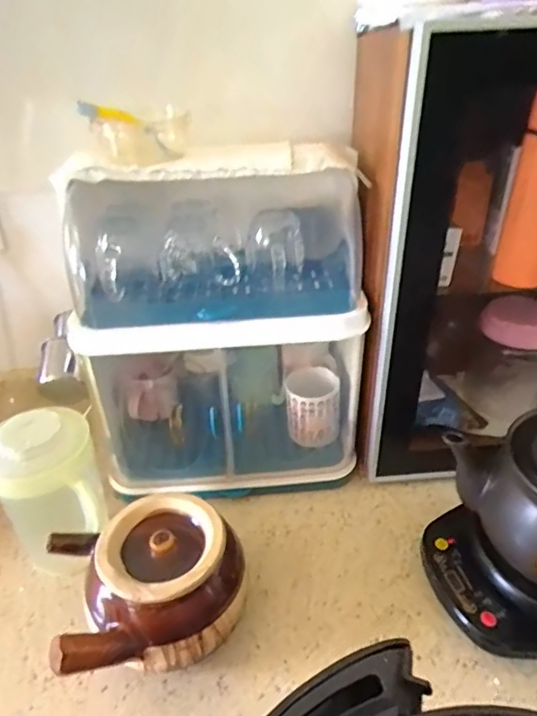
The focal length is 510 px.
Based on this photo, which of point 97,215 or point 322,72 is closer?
point 97,215

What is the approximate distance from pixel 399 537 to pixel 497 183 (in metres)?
0.507

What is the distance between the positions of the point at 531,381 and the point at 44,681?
0.799 metres

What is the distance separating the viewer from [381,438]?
0.728m

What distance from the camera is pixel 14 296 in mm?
891

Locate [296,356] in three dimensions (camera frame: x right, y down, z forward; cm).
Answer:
(4.7, -0.2, 85.1)

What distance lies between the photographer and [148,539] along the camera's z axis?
552 millimetres

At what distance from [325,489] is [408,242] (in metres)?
0.393

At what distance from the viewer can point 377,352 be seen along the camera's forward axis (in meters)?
0.675

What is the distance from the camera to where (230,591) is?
54.1cm

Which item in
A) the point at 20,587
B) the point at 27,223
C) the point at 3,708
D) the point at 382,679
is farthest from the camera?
the point at 27,223

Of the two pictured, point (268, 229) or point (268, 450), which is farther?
point (268, 450)

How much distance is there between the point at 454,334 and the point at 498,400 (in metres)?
0.131

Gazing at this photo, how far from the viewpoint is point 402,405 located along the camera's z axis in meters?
0.704

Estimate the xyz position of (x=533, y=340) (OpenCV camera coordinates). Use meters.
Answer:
(0.412, -0.027, 0.797)

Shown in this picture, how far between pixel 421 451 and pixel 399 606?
0.223 m

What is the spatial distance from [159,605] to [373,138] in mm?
581

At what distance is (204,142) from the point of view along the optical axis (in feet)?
2.314

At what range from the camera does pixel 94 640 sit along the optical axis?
483 mm

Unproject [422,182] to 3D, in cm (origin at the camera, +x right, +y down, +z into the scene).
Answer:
(15.9, -18.1, 53.1)

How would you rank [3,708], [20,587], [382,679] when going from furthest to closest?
[20,587] > [3,708] > [382,679]

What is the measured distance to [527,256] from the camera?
622mm

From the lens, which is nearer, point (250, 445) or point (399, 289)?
point (399, 289)
